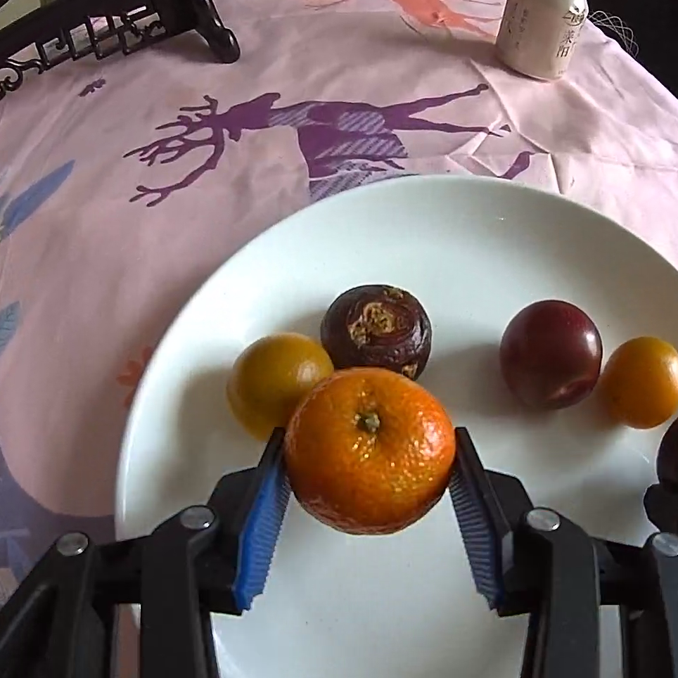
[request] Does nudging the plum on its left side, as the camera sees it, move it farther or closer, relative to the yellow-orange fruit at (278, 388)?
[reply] farther
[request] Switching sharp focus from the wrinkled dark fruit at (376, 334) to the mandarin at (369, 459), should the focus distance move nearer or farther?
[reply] nearer
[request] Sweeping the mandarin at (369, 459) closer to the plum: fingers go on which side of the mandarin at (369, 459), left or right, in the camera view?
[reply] left
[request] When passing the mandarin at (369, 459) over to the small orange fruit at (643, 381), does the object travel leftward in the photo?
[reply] no
